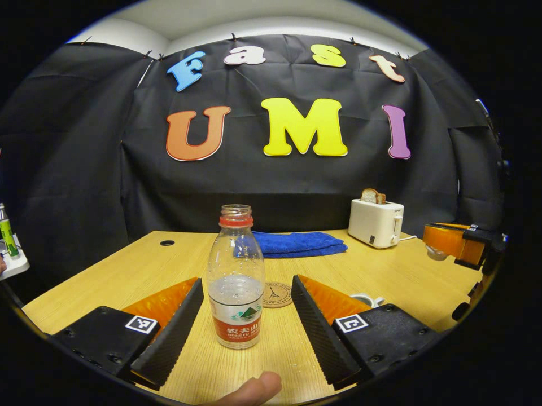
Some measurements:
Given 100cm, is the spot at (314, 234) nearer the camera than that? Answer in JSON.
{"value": true}
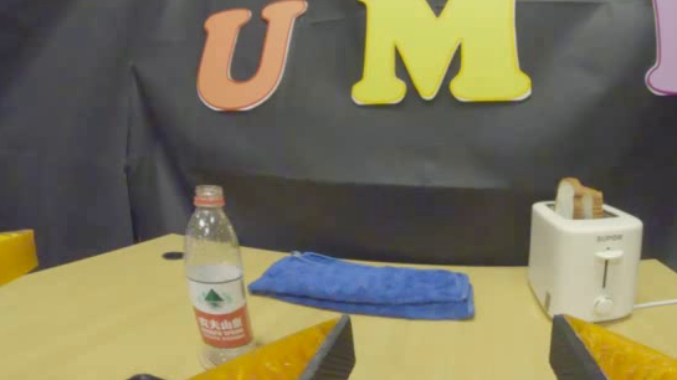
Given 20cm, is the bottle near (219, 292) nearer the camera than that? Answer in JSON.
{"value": false}
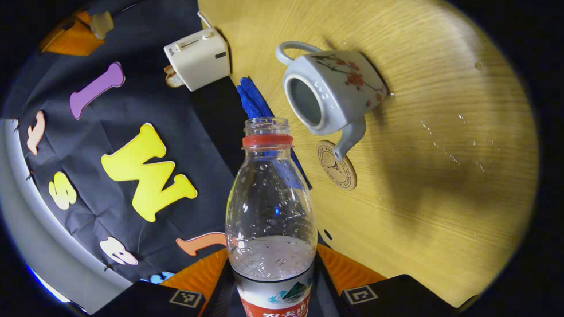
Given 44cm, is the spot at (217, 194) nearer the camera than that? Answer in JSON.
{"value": false}
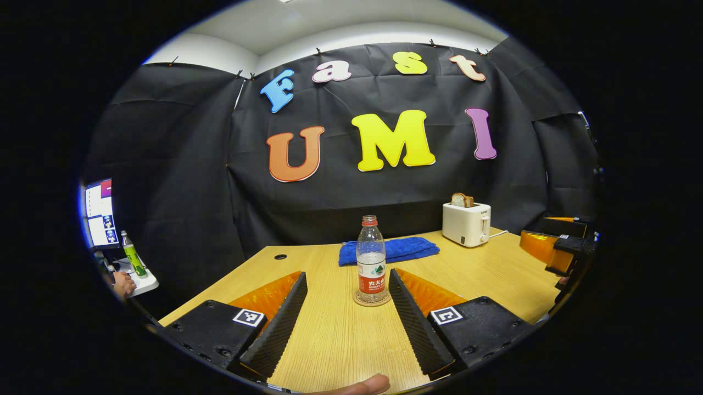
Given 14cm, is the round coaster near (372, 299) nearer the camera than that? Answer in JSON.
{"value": false}
